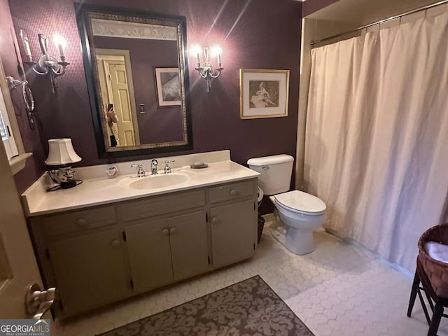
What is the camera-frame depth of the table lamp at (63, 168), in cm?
165.3
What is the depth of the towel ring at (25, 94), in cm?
153.5
